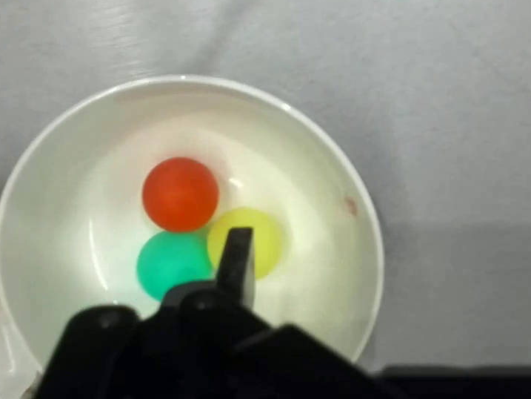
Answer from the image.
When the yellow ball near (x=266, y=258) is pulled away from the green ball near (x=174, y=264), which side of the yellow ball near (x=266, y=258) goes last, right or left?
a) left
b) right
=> a)
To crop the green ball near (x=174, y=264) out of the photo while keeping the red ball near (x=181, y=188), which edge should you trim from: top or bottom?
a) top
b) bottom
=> b)
